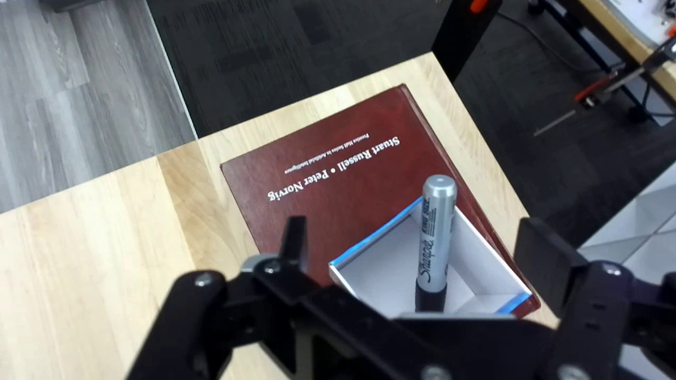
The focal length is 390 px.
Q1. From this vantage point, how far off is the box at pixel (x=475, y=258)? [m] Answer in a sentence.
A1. The camera sees the box at pixel (x=475, y=258) at a depth of 0.28 metres.

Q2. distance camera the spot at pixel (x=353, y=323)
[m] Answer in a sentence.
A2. The range from the camera to the spot at pixel (x=353, y=323) is 0.09 metres.

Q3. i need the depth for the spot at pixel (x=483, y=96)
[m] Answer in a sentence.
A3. Along the camera's viewing axis, the spot at pixel (x=483, y=96) is 1.42 metres out.

